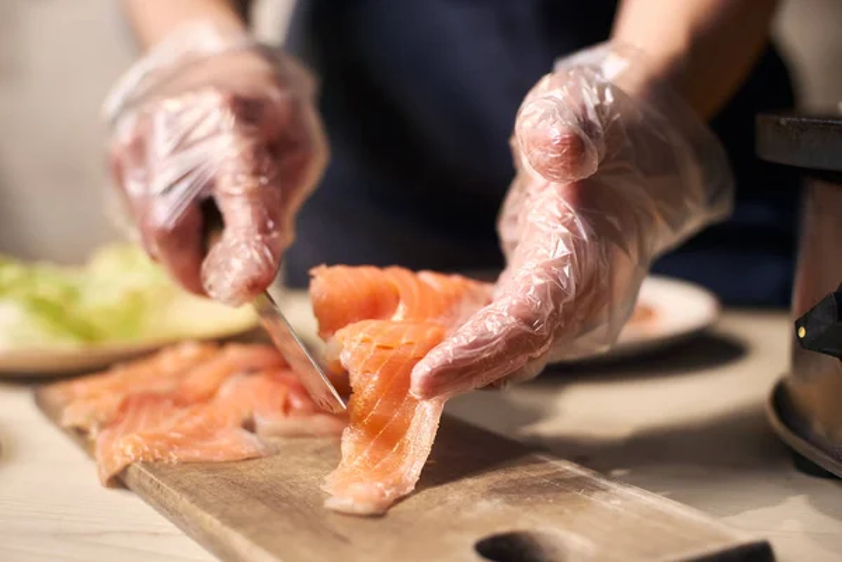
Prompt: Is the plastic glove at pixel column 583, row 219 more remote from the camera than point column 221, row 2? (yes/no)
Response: No.

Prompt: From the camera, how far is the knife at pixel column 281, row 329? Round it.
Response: Approximately 29 inches.

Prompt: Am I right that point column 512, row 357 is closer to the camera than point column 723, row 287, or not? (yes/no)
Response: Yes.

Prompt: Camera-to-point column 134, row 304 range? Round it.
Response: Its depth is about 38 inches.

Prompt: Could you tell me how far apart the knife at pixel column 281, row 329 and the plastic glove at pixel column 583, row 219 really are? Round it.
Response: About 6 inches, straight-line.

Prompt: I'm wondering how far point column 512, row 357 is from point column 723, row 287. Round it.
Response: Around 19 inches, point to point.

